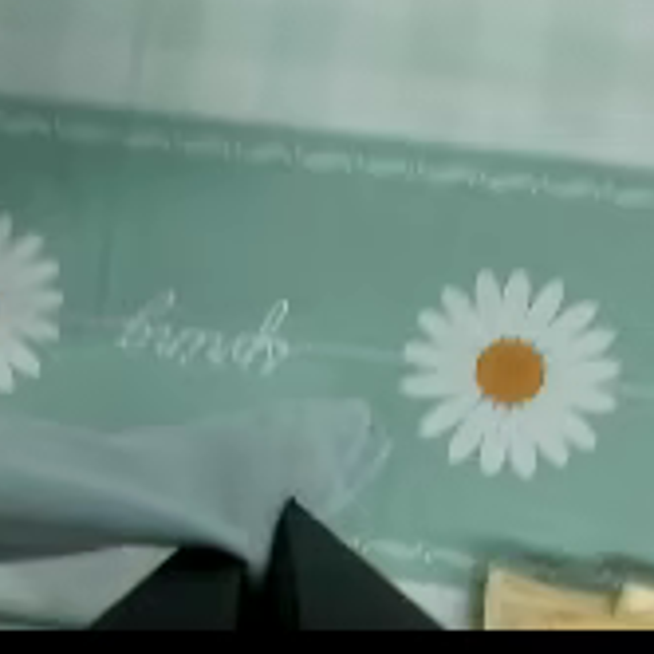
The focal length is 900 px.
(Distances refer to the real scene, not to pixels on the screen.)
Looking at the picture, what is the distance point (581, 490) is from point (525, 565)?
52 mm

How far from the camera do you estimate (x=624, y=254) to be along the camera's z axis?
52.5 centimetres

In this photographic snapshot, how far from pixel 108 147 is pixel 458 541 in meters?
0.304

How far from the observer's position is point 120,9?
0.535 m

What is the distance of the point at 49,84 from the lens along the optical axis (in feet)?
1.730

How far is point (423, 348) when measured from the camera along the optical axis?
1.686ft

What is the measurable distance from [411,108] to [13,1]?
245mm

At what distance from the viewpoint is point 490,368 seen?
0.514 meters

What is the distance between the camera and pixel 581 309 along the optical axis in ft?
1.705

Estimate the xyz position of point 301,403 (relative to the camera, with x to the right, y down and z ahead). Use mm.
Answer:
(-15, 44, 513)

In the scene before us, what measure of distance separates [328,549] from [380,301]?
1.173 ft

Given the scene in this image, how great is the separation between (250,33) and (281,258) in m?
0.136

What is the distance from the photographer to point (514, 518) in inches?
20.17

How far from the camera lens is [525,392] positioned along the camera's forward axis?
514mm

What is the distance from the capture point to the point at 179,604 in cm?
13.7

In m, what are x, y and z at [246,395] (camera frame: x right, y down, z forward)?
(-0.046, 0.039, 0.513)

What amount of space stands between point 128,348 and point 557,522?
261 millimetres

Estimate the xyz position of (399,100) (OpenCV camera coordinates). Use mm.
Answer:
(42, -131, 533)
